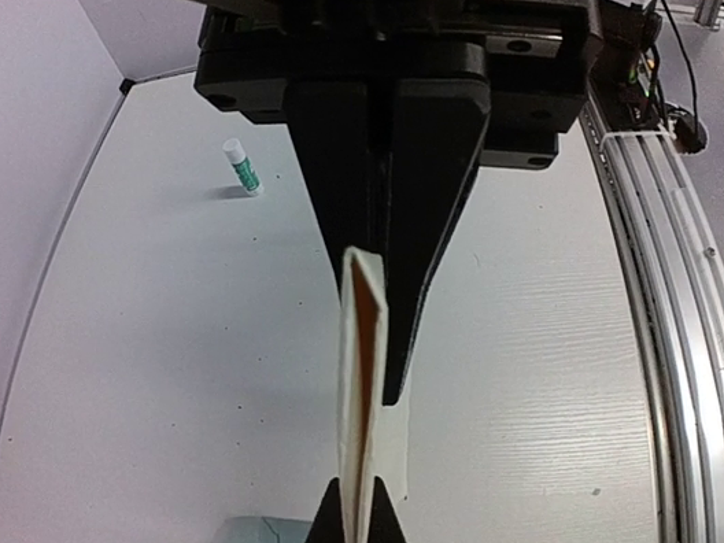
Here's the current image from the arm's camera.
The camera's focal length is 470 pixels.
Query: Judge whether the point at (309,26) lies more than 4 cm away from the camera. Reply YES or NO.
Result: YES
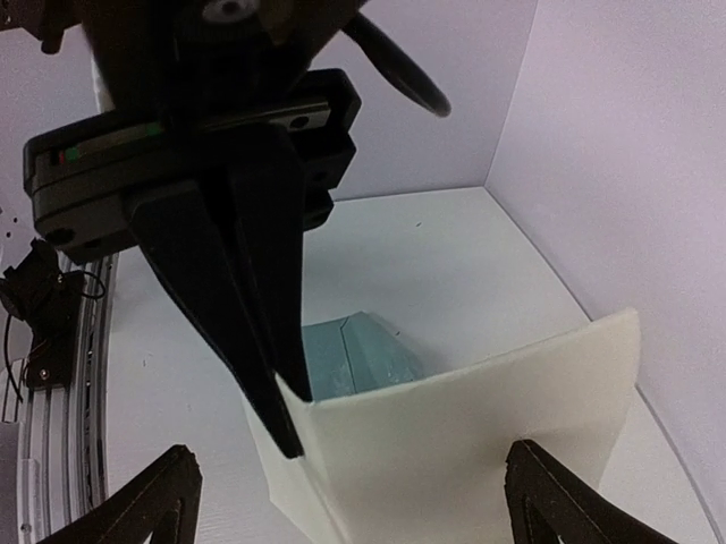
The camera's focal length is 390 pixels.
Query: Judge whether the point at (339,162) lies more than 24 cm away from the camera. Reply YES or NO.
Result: NO
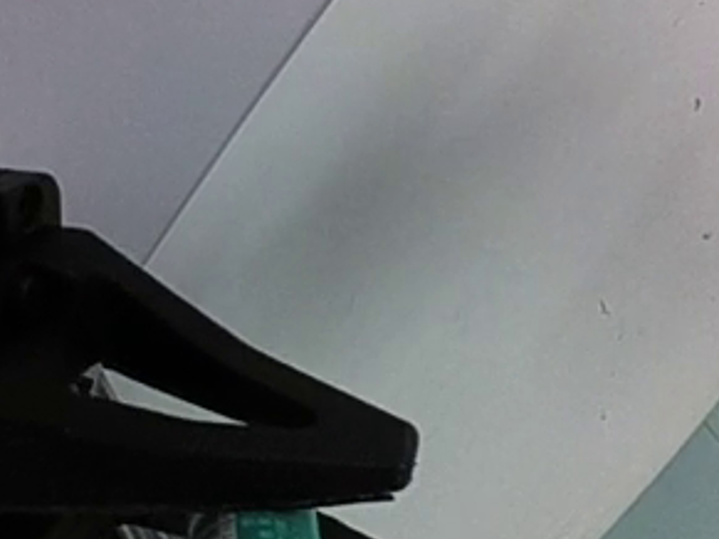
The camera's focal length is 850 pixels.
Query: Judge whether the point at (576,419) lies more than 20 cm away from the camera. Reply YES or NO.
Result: YES
